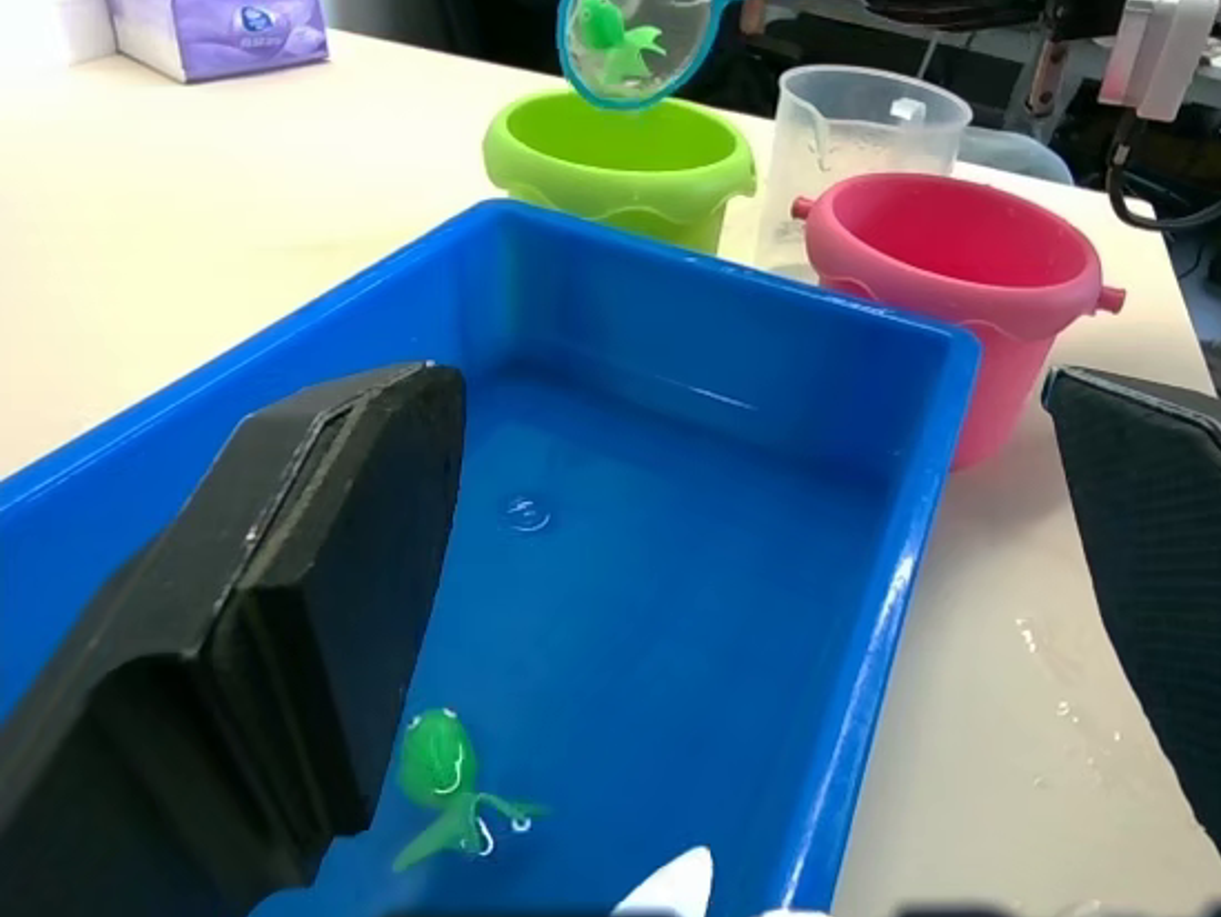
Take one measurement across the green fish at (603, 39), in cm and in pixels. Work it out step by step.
Real span ≈ 3.2 cm
Edge pixels: (578, 24), (645, 64)
Span in pixels = √((645 − 578)² + (64 − 24)²) = 78 px
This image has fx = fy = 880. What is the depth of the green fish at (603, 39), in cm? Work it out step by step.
Distance from the camera = focal length × real span ÷ span in pixels = 880 × 3.2 ÷ 78 = 36.1 cm
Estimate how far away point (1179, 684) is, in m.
0.075
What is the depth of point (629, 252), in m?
0.319
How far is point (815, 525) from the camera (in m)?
0.314
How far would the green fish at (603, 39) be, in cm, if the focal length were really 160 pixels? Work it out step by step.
Distance from the camera = focal length × real span ÷ span in pixels = 160 × 3.2 ÷ 78 = 6.6 cm
